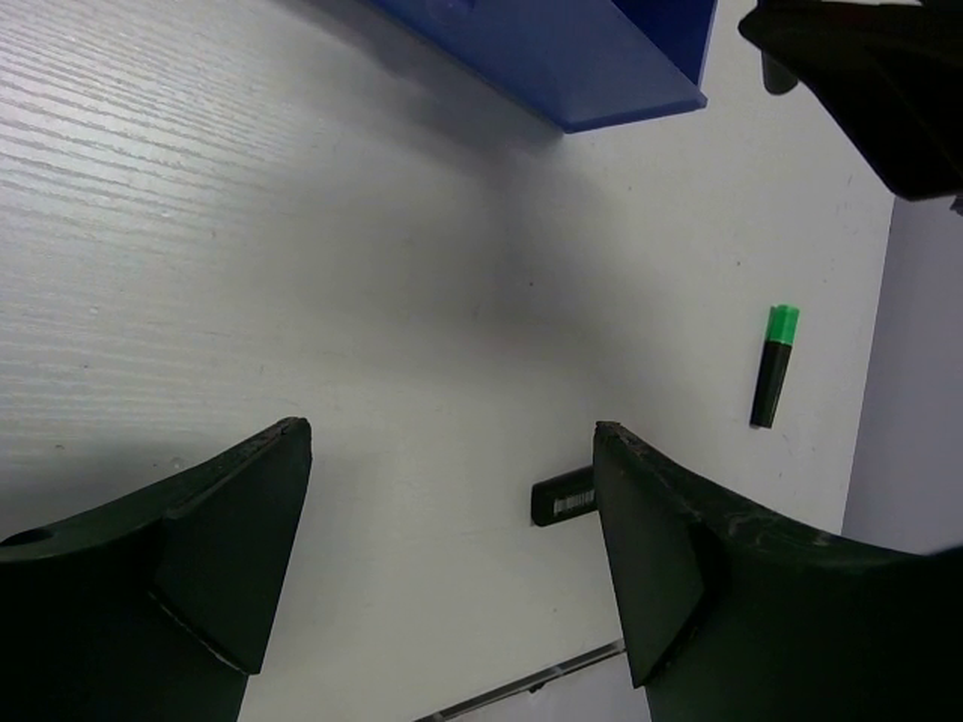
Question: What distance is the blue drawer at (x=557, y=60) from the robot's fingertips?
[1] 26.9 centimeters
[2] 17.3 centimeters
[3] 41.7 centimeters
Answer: [2] 17.3 centimeters

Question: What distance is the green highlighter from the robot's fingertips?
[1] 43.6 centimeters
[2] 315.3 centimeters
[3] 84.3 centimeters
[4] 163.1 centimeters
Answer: [1] 43.6 centimeters

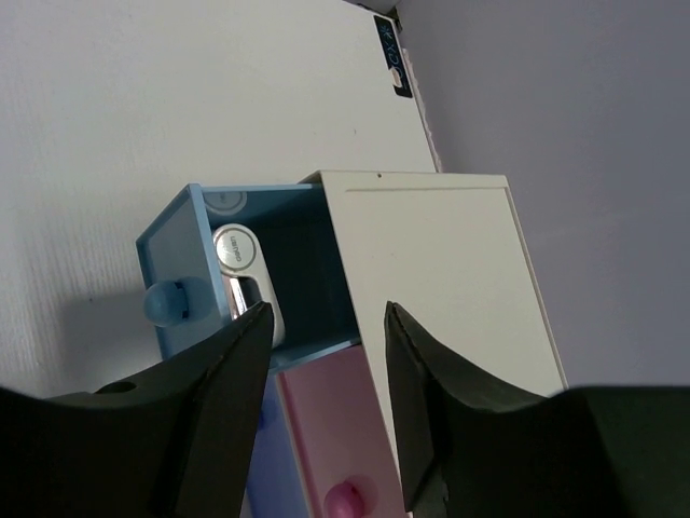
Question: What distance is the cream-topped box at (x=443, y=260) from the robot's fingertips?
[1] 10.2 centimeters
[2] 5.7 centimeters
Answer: [1] 10.2 centimeters

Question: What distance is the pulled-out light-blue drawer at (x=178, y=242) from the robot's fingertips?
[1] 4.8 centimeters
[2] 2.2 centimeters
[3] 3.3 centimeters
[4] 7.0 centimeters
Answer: [4] 7.0 centimeters

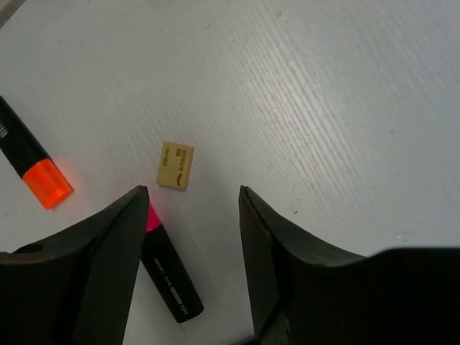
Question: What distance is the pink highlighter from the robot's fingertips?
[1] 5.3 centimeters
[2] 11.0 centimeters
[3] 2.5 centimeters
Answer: [2] 11.0 centimeters

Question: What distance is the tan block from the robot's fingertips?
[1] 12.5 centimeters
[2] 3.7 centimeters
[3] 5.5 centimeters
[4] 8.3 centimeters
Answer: [4] 8.3 centimeters

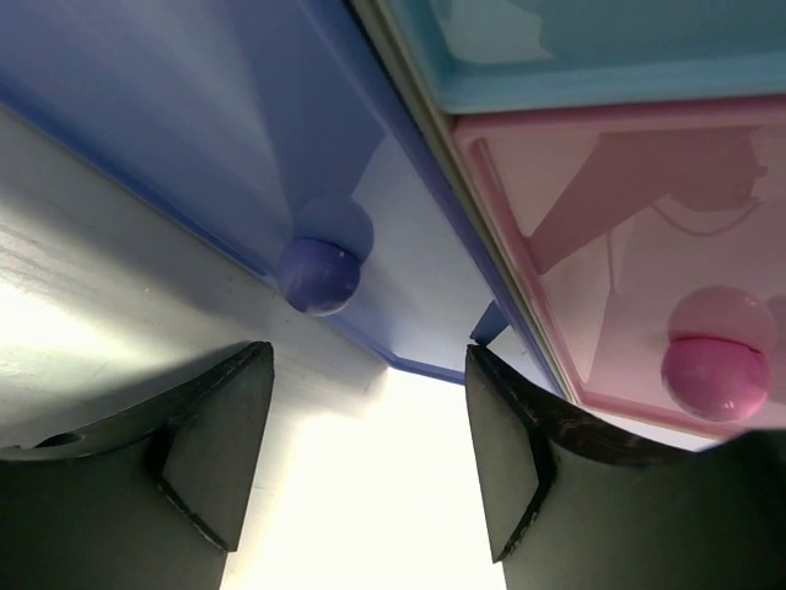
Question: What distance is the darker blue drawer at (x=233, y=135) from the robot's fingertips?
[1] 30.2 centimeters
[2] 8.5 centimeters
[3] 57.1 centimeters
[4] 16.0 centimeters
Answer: [2] 8.5 centimeters

